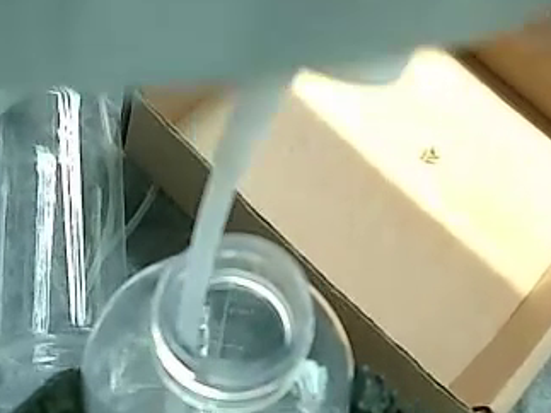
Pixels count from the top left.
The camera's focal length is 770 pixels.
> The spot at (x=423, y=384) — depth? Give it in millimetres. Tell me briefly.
The spot at (x=423, y=384) has a depth from the camera of 228 mm.
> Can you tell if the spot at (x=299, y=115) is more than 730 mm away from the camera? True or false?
False.
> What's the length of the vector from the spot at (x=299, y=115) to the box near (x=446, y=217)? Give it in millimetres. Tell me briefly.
distance from the spot at (x=299, y=115) to the box near (x=446, y=217) is roughly 69 mm
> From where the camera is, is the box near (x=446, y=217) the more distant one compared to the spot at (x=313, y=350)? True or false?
True.
